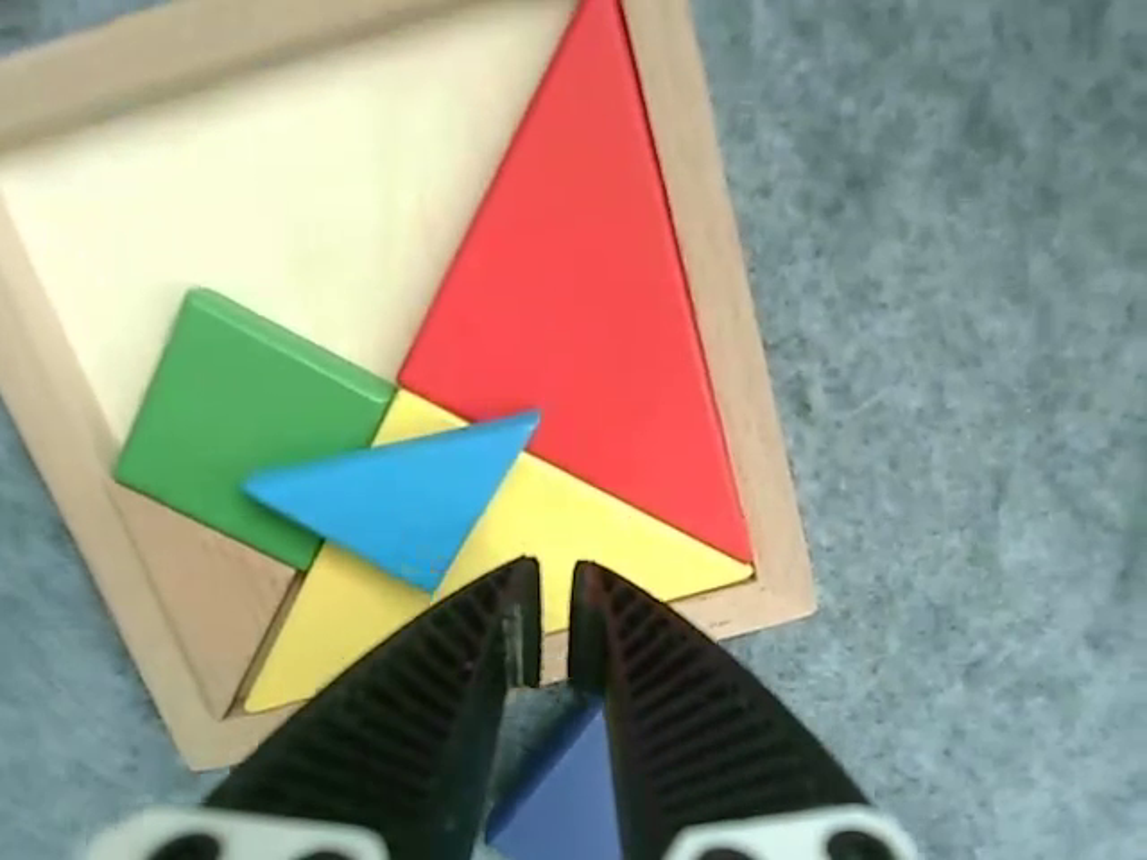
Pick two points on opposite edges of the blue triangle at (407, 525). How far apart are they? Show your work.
Actual size ~ 2.5 cm
Opposite edges: (389, 444), (423, 590)
Size in pixels = sqrt((423 - 389)**2 + (590 - 444)**2) = 150 px
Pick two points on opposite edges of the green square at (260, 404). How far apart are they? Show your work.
Actual size ~ 3.6 cm
Opposite edges: (202, 522), (295, 336)
Size in pixels = sqrt((295 - 202)**2 + (522 - 336)**2) = 208 px
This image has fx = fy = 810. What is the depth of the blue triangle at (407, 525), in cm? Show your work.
Distance from the camera = focal length * actual size / size in pixels = 810 * 2.5 / 150 = 13.5 cm
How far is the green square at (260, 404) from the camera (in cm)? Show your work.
Distance from the camera = focal length * actual size / size in pixels = 810 * 3.6 / 208 = 14.0 cm
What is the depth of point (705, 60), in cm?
12.8
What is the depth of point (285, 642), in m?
0.142
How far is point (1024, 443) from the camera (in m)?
0.145
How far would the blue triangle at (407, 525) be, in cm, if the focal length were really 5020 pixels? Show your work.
Distance from the camera = focal length * actual size / size in pixels = 5020 * 2.5 / 150 = 83.7 cm
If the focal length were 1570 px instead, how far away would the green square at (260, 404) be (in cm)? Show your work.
Distance from the camera = focal length * actual size / size in pixels = 1570 * 3.6 / 208 = 27.2 cm
